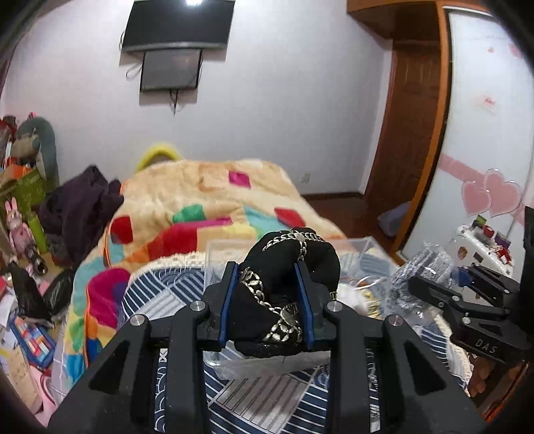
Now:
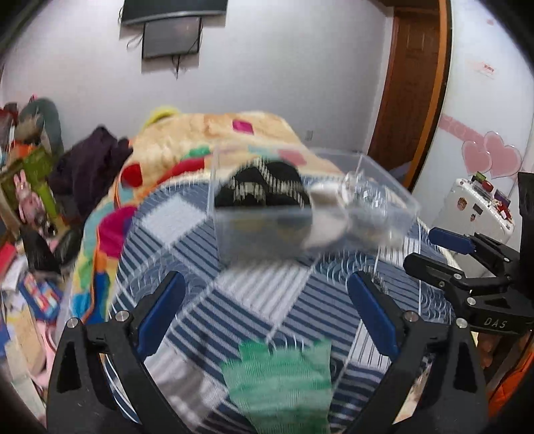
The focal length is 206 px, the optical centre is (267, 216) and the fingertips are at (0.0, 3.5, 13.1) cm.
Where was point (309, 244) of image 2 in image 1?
[309, 363]
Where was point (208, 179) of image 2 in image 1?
[201, 263]
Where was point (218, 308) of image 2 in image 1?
[219, 421]
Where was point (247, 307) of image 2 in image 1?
[246, 420]
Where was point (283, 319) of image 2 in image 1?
[280, 430]
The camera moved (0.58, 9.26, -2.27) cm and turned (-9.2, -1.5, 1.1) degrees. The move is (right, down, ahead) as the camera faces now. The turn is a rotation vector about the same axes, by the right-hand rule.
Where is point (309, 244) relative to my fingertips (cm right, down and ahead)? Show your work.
Same point in image 1: (309, 363)
Lens distortion: too large to triangulate
Estimated depth ≈ 21.7 cm
Right of the camera ≈ 4.5 cm
Down from the camera ≈ 3.1 cm
Offset = (right, down, depth) - fingertips = (4.5, 3.1, 21.7) - (0.0, 3.5, 13.1) = (4.5, -0.4, 8.6) cm
Is that point where the fingertips would close? no
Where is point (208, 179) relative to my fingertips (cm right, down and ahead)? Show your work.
Same point in image 1: (201, 263)
Lens distortion: too large to triangulate
Estimated depth ≈ 34.5 cm
Right of the camera ≈ -10.4 cm
Down from the camera ≈ -6.5 cm
Offset = (right, down, depth) - fingertips = (-10.4, -6.5, 34.5) - (0.0, 3.5, 13.1) = (-10.4, -10.0, 21.4) cm
Is that point where the fingertips would close? no
